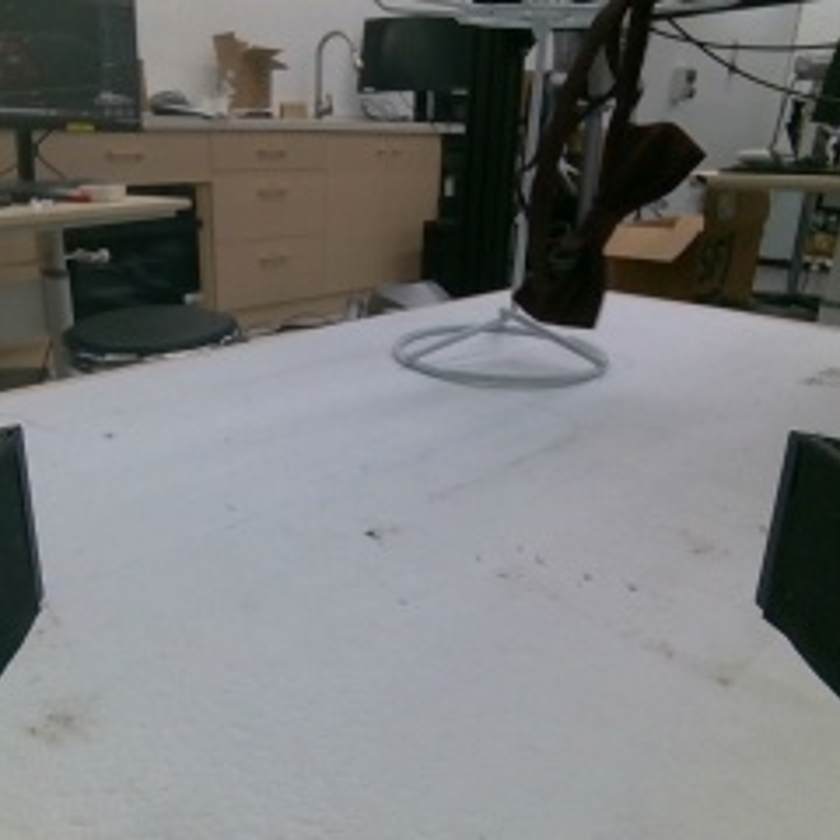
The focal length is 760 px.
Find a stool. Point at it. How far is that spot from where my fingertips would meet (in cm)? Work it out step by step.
Where the fingertips would meet: pixel (387, 470), depth ≈ 11.4 cm
Stool: pixel (134, 334), depth ≈ 135.6 cm
Forward = object depth − fingertip depth = 135.6 − 11.4 = 124.2 cm
Right of the fingertips ≈ -34.4 cm
Down from the fingertips ≈ -16.1 cm
Straight-line distance = √(forward² + right² + down²) = √(124.2² + (-34.4)² + (-16.1)²) = 129.9 cm
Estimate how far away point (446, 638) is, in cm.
22.1
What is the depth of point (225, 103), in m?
3.225
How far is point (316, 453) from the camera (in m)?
0.351
